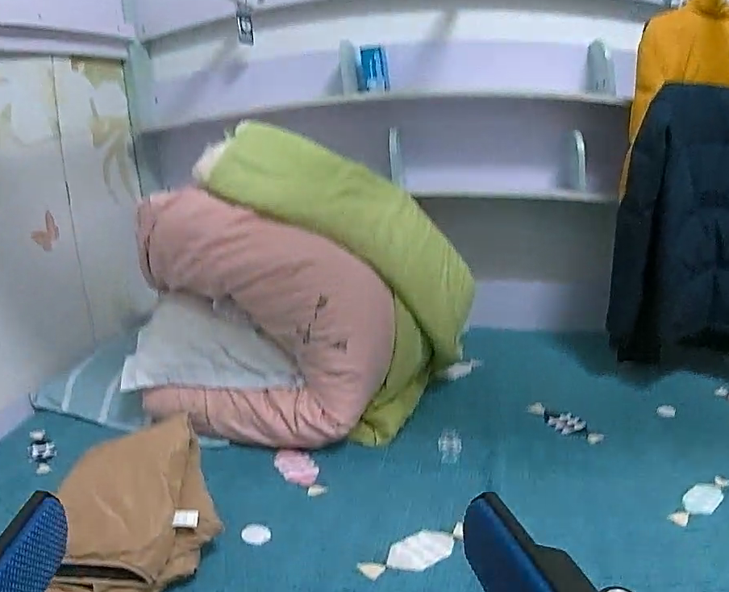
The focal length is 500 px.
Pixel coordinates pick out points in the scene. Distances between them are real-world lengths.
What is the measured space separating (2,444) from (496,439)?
0.97 metres

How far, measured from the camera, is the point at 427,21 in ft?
3.73

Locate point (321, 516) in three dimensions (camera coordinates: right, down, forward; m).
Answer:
(-0.055, 0.320, 0.673)

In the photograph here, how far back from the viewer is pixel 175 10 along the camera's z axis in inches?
46.43

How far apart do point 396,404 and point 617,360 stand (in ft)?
2.04

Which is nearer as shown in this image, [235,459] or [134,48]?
[235,459]

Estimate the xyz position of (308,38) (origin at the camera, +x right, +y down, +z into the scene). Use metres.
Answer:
(-0.116, -0.690, 1.195)

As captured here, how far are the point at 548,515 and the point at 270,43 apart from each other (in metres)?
1.25

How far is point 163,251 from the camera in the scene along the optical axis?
87.1 cm

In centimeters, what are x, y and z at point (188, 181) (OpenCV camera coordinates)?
(-49.9, -34.4, 136.1)

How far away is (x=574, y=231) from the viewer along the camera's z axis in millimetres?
1222

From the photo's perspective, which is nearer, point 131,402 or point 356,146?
point 131,402

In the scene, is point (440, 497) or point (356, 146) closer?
point (440, 497)

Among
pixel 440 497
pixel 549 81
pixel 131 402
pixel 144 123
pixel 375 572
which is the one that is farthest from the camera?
pixel 144 123

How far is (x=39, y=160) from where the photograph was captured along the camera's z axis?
3.063 feet

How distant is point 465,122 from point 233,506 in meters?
1.00

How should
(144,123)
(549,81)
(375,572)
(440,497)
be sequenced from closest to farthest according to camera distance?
1. (375,572)
2. (440,497)
3. (549,81)
4. (144,123)

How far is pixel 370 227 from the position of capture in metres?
0.89

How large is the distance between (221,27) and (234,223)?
2.479 ft

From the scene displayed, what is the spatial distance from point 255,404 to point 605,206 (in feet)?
3.28

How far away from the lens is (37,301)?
0.94 m

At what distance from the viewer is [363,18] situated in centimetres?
115.8

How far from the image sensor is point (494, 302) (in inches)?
52.02
